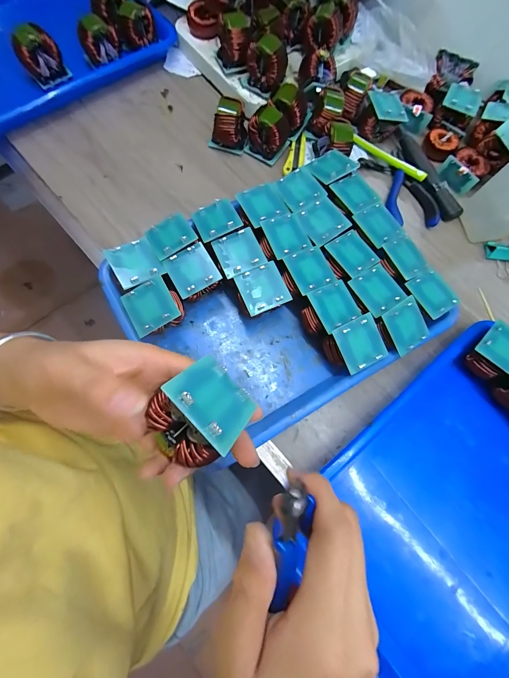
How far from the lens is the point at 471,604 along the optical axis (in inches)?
10.35

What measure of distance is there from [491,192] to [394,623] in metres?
0.466

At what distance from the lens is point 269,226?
307 mm

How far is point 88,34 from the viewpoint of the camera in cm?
36.8

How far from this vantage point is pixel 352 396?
0.316 m

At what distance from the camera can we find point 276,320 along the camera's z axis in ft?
1.074

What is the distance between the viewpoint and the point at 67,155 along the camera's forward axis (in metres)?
0.375

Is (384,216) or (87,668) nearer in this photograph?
(87,668)

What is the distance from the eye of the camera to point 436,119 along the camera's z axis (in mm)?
418

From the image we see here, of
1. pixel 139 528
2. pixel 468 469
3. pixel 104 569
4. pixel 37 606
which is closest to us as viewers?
pixel 37 606

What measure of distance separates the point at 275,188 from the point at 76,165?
26.2 cm

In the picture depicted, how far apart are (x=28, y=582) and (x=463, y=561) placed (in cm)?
35.0

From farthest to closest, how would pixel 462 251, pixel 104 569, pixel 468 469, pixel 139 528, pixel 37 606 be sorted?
pixel 462 251
pixel 468 469
pixel 139 528
pixel 104 569
pixel 37 606

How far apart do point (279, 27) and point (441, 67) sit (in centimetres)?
24.1

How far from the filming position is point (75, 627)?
0.170 metres

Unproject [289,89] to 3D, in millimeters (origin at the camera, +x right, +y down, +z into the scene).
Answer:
(44, -318, 368)

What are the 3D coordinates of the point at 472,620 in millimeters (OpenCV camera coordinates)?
(195, 252, 259)

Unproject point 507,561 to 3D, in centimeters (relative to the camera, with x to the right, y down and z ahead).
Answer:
(24.4, 21.5, 27.9)

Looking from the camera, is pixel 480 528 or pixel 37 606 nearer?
pixel 37 606

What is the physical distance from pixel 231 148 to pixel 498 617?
1.918 ft

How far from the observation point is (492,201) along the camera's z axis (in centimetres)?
34.3

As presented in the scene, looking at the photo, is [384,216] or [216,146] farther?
[216,146]

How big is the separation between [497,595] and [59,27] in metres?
0.984
